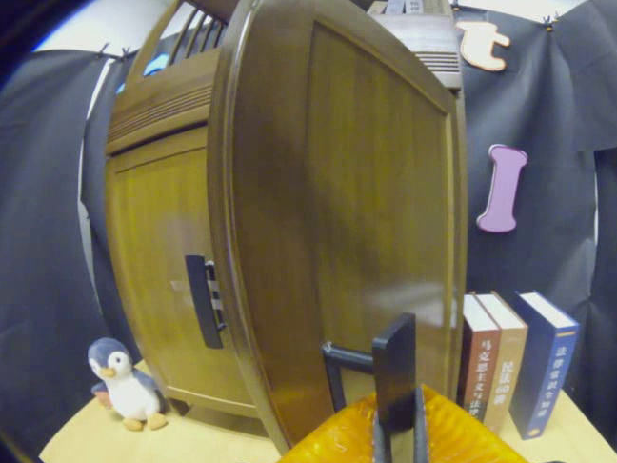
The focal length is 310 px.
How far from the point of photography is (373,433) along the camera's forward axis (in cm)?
8.6

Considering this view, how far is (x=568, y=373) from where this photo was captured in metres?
0.689

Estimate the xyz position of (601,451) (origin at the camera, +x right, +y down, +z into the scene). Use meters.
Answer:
(0.437, 0.397, 0.178)

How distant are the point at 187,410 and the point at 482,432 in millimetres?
697

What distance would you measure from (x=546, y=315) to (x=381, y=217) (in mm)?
336

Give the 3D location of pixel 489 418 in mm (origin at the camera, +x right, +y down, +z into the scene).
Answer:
(278, 348, 341)

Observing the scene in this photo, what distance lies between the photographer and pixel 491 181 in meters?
0.794

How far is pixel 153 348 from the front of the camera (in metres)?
0.472

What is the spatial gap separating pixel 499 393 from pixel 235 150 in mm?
487

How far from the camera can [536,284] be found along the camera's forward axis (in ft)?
2.538

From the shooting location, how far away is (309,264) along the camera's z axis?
139 millimetres

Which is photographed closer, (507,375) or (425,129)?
(425,129)

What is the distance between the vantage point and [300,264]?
0.135m

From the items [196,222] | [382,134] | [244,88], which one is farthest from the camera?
[196,222]

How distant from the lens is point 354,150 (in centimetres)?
16.4

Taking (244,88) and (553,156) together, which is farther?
(553,156)

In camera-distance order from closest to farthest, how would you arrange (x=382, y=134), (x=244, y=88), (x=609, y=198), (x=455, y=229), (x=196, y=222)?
(x=244, y=88) → (x=382, y=134) → (x=455, y=229) → (x=196, y=222) → (x=609, y=198)

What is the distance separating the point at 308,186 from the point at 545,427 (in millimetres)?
569

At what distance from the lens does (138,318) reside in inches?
18.33

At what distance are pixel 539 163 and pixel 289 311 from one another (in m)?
1.011

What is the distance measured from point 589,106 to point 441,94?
89.2cm

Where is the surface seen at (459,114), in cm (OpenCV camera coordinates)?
(15.5, -15.6, 28.8)
